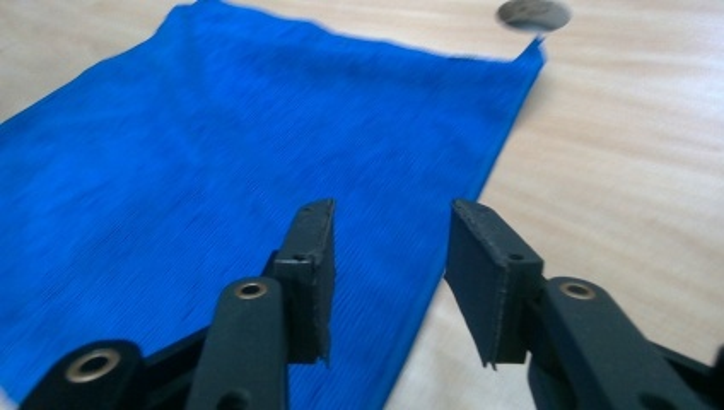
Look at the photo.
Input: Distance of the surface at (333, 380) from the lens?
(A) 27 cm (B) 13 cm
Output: B
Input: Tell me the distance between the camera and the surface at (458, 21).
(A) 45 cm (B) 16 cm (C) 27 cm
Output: C
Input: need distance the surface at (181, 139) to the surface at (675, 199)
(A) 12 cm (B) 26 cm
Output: B
